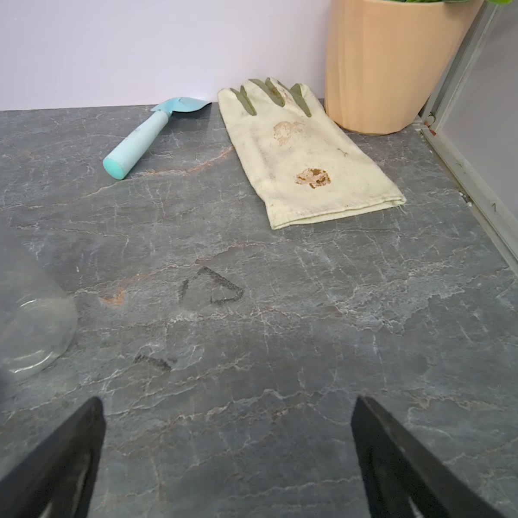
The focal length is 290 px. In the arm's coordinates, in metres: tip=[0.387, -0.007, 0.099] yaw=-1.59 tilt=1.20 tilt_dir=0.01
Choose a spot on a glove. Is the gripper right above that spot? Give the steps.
Glove: pixel (315, 180)
Where the gripper would land: (239, 465)
Gap right in the picture ≈ 0.083 m
Gap up in the picture ≈ 0.223 m
Picture right, in the arm's axes = (cos(yaw), sin(yaw)) = (cos(-1.59), sin(-1.59)) = (-0.019, -1.000)
Picture up, in the arm's axes = (-sin(yaw), cos(yaw)) = (1.000, -0.019)
Move = gap right × picture right + gap up × picture up = 0.083 × (-0.019, -1.000) + 0.223 × (1.000, -0.019) = (0.221, -0.087) m
Target = tip + move = (0.387, -0.007) + (0.221, -0.087) = (0.608, -0.094) m
Distance to move = √(0.221² + (-0.087)²) = 0.238 m
Lined up (within 0.02 m)? 0.238 ≥ 0.02, so no
